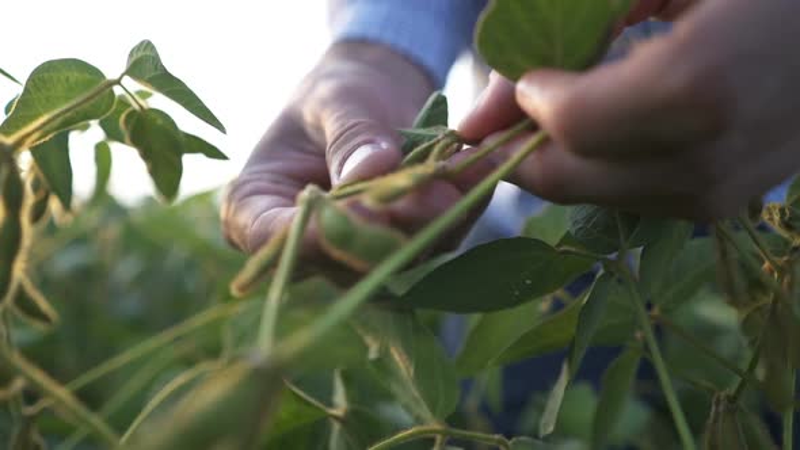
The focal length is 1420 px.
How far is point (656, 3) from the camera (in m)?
0.88
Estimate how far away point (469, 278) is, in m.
0.83
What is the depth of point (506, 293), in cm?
84.7
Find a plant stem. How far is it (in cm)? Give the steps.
Position in the image: (402, 256)
Endpoints: (277, 359), (545, 134)
Span in pixels = √((545 - 277)² + (359 - 134)²) = 350 px
Physical span ≈ 14.8 cm
Distance = focal length × physical span / span in pixels = 1420 × 14.8 / 350 = 60.0 cm
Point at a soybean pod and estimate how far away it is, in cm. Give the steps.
Position in the image: (354, 237)
Endpoints: (316, 218), (391, 254)
Span in pixels = √((391 - 316)² + (254 - 218)²) = 83 px
Physical span ≈ 3.7 cm
Distance = focal length × physical span / span in pixels = 1420 × 3.7 / 83 = 63.3 cm
